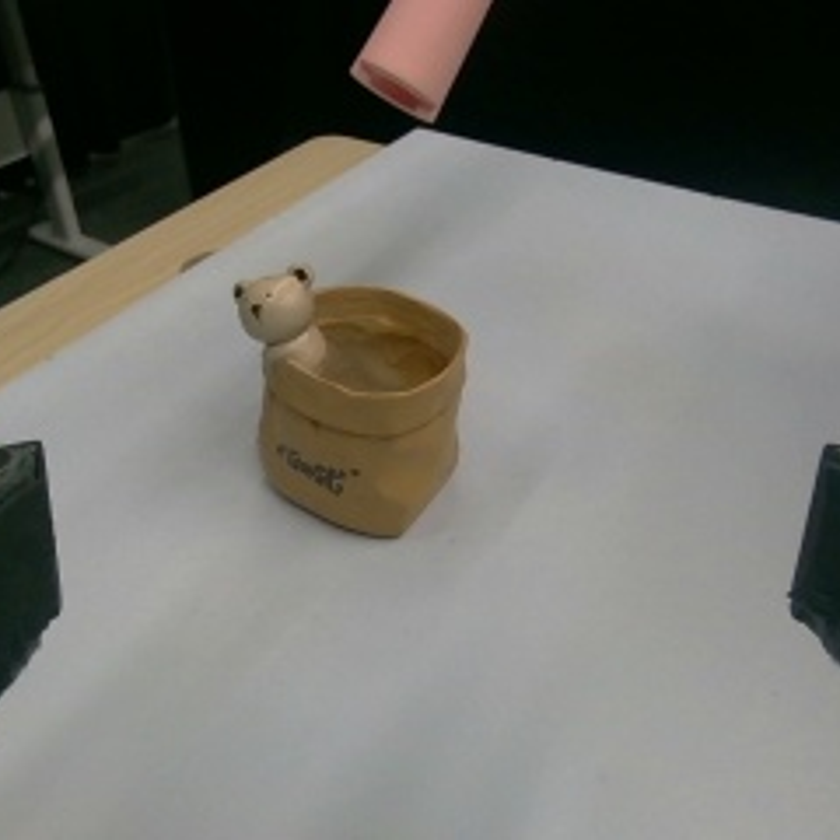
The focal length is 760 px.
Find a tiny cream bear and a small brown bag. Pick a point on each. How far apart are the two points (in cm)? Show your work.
Tiny cream bear: pixel (278, 299), depth: about 27.0 cm
Small brown bag: pixel (358, 442), depth: about 28.0 cm
Gap in the image plane: about 5.9 cm
Depth gap = 28.0 - 27.0 = 1.0 cm
Straight-line distance = sqrt(gap in the image plane^2 + depth gap^2) = sqrt(5.9^2 + 1.0^2) = 6.0 cm
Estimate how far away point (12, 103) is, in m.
1.740
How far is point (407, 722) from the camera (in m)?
0.256
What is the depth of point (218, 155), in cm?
164.4
